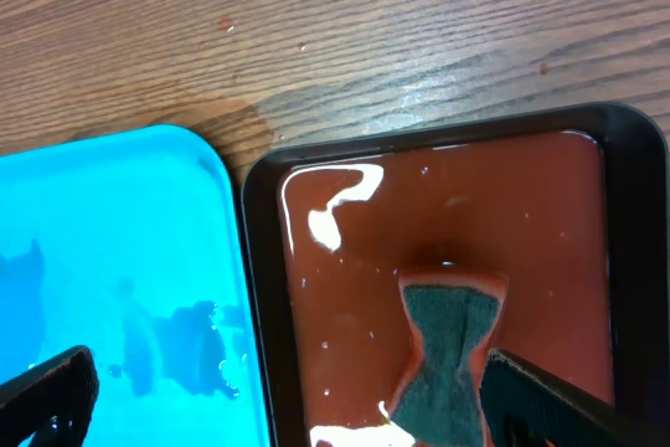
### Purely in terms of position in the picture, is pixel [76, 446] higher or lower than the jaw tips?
Lower

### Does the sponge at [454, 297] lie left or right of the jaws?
Right

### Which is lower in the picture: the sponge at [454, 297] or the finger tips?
The finger tips

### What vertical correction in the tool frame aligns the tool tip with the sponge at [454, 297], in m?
Down: 0.047 meters

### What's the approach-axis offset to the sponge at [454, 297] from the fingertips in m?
0.096 meters

